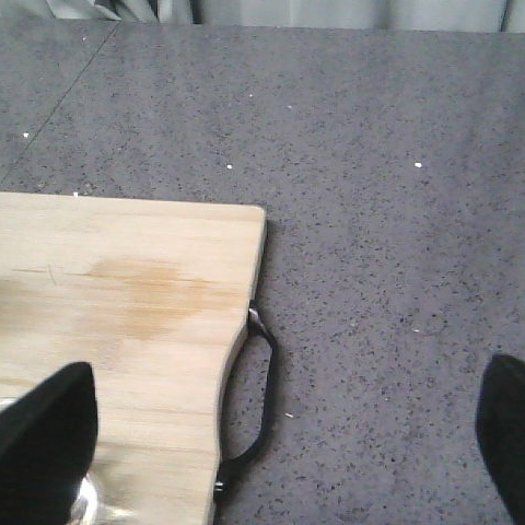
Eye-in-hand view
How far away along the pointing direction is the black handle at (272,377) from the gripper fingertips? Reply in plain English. Projected onto the approach axis, the distance from the fingertips to the black handle at (272,377) comes to 15.5 cm.
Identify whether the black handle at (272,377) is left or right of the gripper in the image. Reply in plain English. With respect to the fingers, the black handle at (272,377) is located on the left.
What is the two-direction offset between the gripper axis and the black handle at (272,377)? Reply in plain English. The alignment correction needed for the black handle at (272,377) in gripper coordinates is 1.1 cm left and 9.9 cm down.
